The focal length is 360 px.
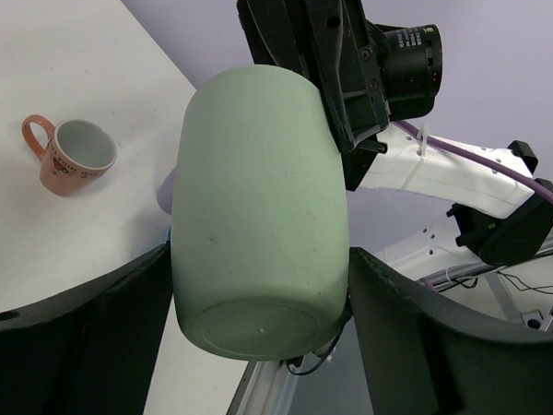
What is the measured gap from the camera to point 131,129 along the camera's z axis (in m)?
0.58

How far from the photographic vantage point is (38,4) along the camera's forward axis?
22.01 inches

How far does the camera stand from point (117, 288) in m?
0.10

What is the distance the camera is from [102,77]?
0.59 m

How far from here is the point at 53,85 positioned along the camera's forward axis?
1.684 feet

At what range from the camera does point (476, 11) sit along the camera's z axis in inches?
22.98

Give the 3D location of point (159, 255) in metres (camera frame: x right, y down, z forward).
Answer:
(-0.042, 0.017, 0.129)

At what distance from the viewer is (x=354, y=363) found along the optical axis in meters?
0.76

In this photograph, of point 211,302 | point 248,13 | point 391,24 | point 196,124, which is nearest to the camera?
point 211,302

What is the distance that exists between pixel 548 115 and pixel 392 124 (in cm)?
45.7

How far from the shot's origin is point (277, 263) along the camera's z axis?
11.0cm

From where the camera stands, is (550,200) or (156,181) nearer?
(550,200)

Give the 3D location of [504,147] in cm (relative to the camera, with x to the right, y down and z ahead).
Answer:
(43.1, -11.4, 67.7)

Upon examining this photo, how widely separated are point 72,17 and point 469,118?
0.72 meters

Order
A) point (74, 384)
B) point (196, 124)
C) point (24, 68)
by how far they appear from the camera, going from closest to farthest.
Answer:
point (74, 384) < point (196, 124) < point (24, 68)

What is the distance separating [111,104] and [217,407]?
0.48m

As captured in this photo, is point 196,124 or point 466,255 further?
point 466,255

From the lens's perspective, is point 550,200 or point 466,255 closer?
point 550,200

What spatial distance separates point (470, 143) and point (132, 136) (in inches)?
24.27

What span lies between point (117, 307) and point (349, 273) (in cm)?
8.3

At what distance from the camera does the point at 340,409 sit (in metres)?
0.66

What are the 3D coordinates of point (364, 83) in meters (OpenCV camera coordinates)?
(0.051, -0.072, 0.209)

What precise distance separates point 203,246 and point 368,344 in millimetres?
62
